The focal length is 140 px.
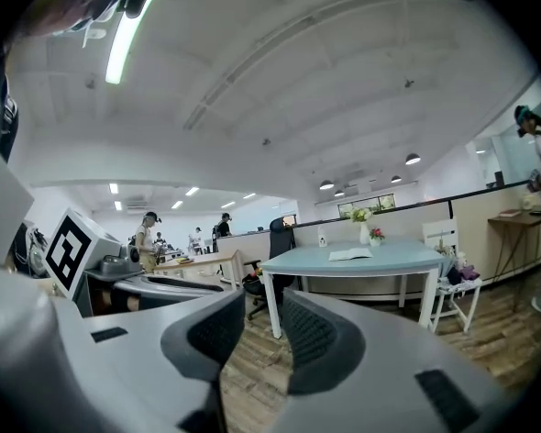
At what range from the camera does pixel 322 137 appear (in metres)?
3.95

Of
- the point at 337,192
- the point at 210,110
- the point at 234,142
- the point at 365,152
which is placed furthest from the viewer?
the point at 337,192

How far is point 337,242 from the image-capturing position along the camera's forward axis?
140.4 cm

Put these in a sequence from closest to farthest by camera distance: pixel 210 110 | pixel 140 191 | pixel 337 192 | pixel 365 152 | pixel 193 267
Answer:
pixel 193 267 < pixel 210 110 < pixel 140 191 < pixel 365 152 < pixel 337 192

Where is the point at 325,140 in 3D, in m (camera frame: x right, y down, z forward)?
(1.830, -2.486, 4.111)

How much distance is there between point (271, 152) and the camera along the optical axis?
14.513ft

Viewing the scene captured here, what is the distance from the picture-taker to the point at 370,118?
3.07 meters

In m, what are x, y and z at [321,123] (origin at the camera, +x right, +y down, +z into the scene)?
(1.430, -2.590, 3.367)

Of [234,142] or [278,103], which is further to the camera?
[234,142]

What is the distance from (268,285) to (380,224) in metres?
1.24

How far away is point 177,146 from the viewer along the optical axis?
88.73 inches

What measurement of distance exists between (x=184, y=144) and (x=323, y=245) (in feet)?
10.05

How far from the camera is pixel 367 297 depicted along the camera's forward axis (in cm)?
123.4

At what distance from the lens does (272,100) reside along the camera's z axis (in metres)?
2.47

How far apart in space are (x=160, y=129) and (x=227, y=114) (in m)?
1.42

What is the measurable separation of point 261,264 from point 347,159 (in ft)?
19.12

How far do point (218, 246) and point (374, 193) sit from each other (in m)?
6.80

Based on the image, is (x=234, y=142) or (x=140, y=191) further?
(x=140, y=191)

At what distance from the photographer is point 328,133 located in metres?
3.78

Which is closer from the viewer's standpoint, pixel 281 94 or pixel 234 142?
pixel 281 94

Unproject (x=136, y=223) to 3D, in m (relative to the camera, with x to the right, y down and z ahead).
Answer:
(-5.075, 0.206, 3.929)

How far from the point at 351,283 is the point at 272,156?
13.793 feet

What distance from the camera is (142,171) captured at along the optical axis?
1749mm
